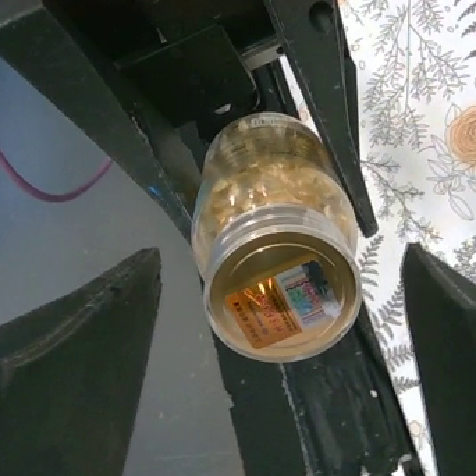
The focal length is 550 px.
[request] Find the true width of the jar at (276, 226). Reply in plain English.
[reply] Looks like 4.9 centimeters.
[request] If I'm looking through this camera, how far away is the jar at (276, 226)? Reply in plain English.
[reply] Estimated at 14.0 centimeters.
